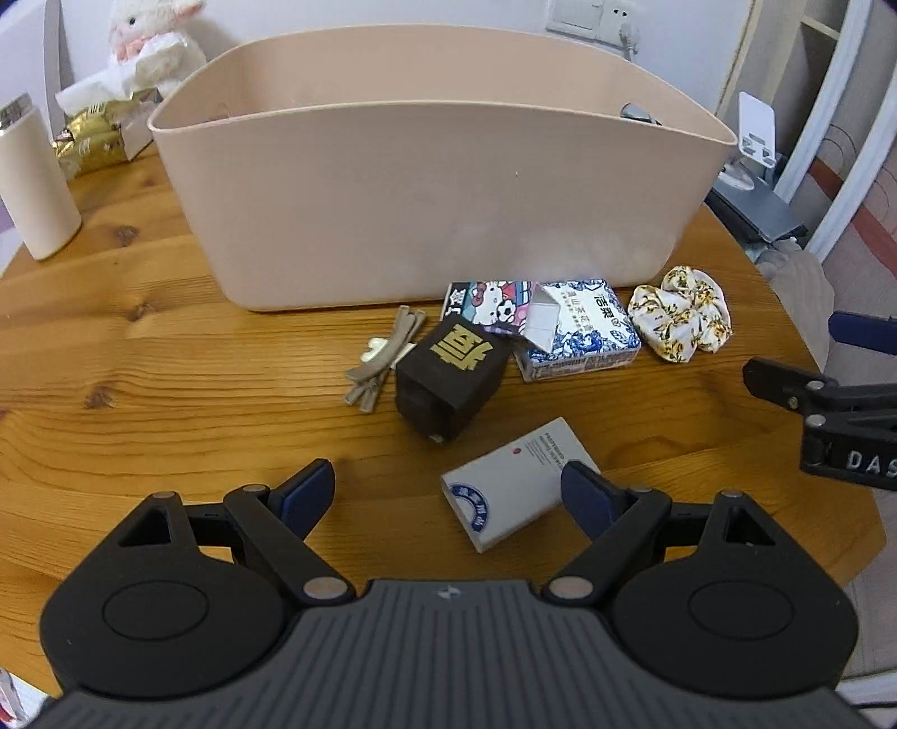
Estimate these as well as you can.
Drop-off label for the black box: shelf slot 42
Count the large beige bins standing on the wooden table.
one bin
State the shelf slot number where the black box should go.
slot 42
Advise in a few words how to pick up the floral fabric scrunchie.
pinch the soft fabric gently
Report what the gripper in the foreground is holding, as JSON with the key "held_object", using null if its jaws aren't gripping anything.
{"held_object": null}
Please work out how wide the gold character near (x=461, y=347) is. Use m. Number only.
0.019
